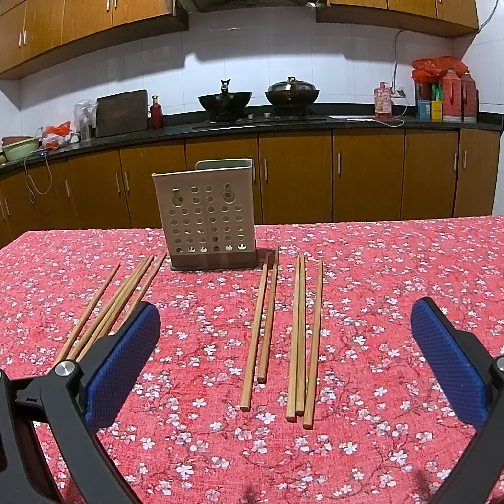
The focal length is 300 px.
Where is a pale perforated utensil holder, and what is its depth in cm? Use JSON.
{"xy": [211, 216], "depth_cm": 38.9}
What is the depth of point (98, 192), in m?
1.463
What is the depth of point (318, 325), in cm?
29.5
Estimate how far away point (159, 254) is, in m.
0.456
